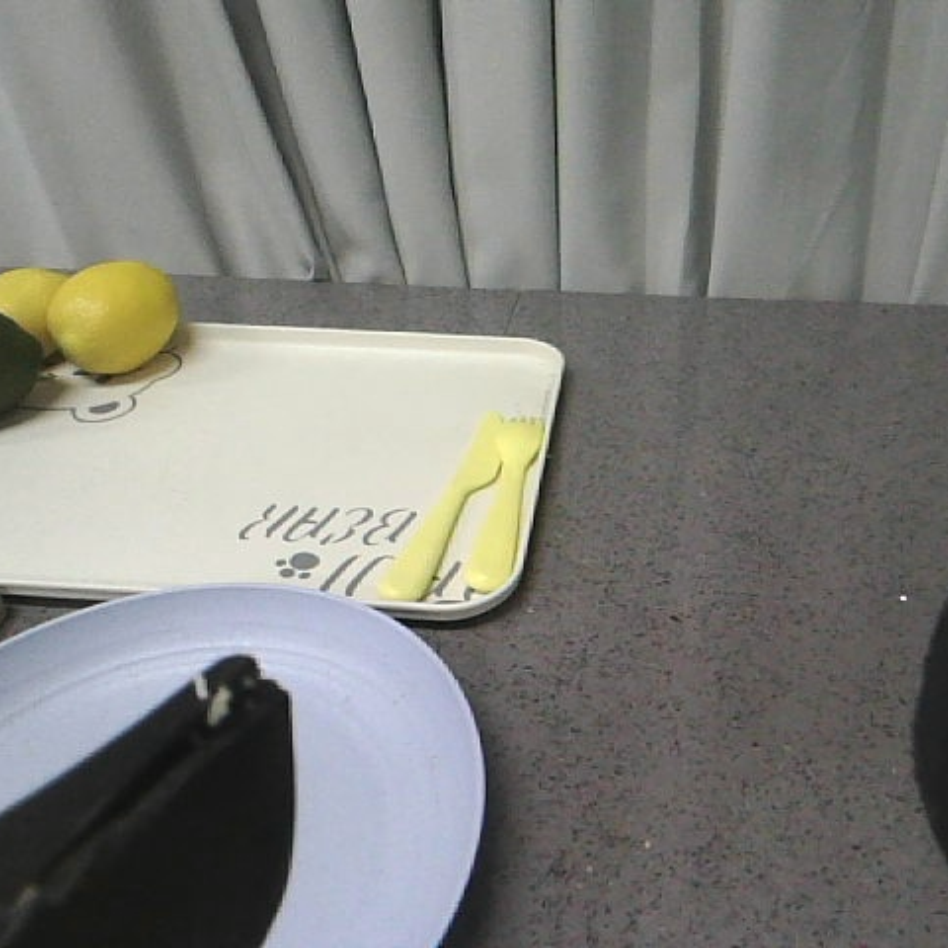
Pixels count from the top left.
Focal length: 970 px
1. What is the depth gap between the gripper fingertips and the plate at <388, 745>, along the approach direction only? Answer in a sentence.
For the fingertips to be even with the plate at <388, 745>, the arm must advance 20.8 cm.
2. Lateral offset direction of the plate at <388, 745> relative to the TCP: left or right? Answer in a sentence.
To reach the plate at <388, 745>, the hand has to go left.
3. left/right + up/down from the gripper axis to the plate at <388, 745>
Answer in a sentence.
The alignment correction needed for the plate at <388, 745> in the tool frame is 7.6 cm to the left and 16.3 cm down.
